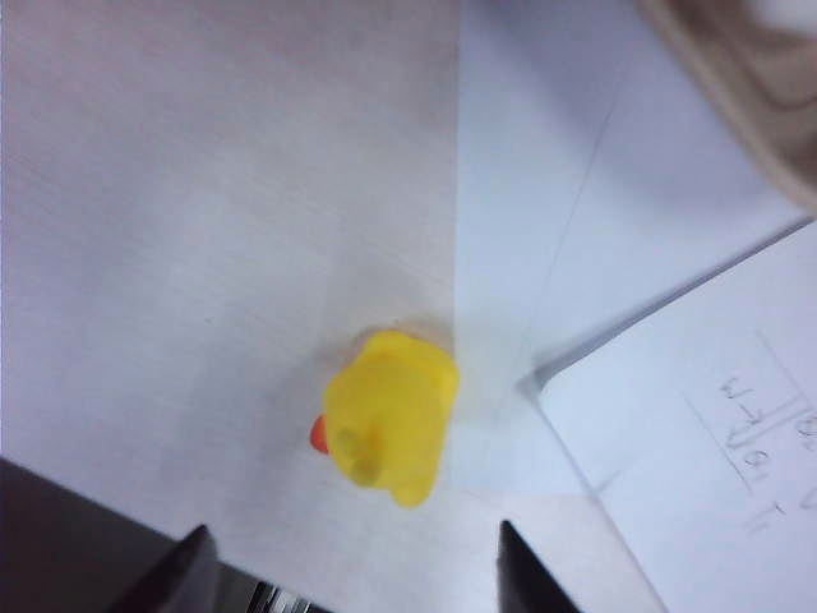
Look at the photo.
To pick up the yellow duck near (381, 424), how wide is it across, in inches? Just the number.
1.5
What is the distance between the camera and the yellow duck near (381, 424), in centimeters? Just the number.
15.4
